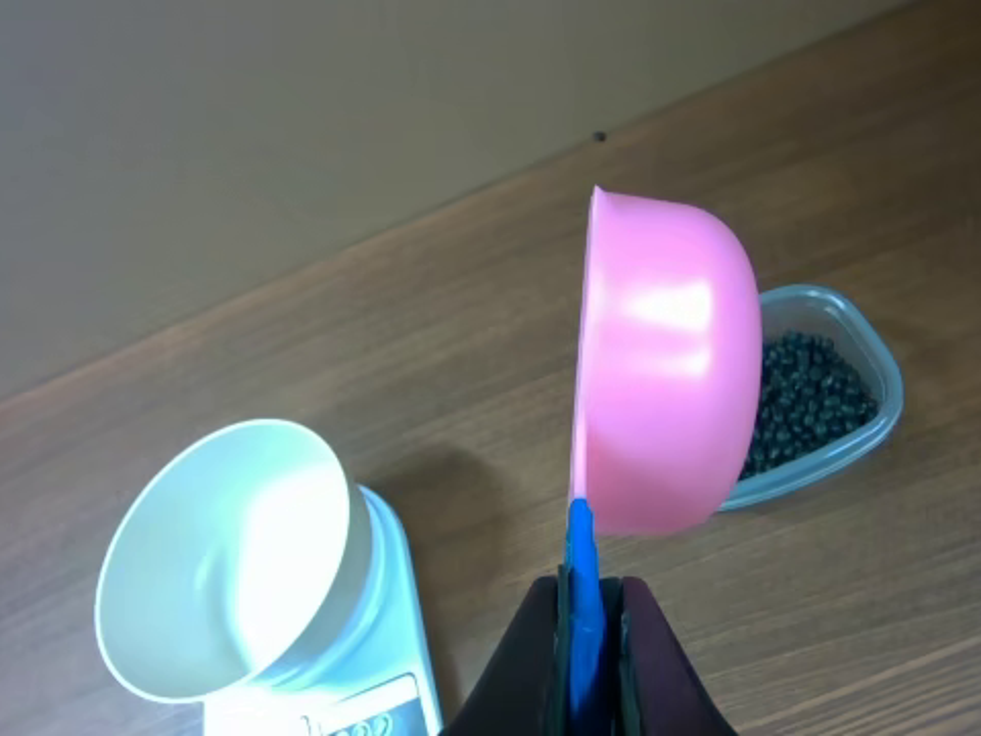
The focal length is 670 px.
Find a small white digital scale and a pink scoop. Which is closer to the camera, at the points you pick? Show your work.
Small white digital scale: pixel (368, 698), depth ≈ 40.5 cm
Pink scoop: pixel (669, 369), depth ≈ 10.7 cm
Compare the depths: 10.7 < 40.5
Closer: pink scoop
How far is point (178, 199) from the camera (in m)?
0.558
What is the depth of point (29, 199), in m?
0.518
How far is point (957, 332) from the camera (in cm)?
45.8
